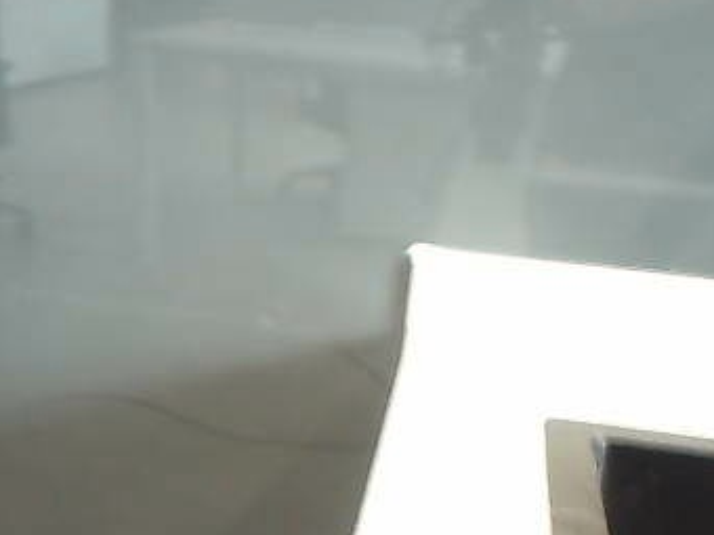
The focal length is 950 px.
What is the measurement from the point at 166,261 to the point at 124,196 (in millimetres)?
53

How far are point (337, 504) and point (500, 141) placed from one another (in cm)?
29.6

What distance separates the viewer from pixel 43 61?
65.0 cm

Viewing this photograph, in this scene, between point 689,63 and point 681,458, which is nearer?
point 681,458

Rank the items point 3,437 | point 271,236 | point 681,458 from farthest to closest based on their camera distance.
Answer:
1. point 3,437
2. point 271,236
3. point 681,458

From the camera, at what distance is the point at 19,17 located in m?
0.645

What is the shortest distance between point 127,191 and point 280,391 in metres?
0.178

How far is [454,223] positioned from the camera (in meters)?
0.641

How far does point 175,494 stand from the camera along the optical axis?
0.729 meters

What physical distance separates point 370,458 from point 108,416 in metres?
0.203

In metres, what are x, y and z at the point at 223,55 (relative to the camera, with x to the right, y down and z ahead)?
(-0.086, -0.136, 0.633)

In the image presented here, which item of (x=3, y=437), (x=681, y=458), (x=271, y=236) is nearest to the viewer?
(x=681, y=458)

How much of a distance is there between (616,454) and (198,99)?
351 mm

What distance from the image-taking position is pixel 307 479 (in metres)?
0.709

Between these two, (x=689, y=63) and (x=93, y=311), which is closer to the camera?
(x=689, y=63)

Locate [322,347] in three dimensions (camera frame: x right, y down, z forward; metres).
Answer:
(-0.025, 0.057, 0.677)

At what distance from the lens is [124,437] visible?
2.364 feet

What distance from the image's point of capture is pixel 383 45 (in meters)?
0.617

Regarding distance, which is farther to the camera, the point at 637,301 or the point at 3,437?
the point at 3,437

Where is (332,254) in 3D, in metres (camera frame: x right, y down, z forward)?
(-0.017, -0.009, 0.658)

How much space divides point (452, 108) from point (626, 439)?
242 mm

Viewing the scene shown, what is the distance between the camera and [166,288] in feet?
2.237

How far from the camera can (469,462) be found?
0.466 meters
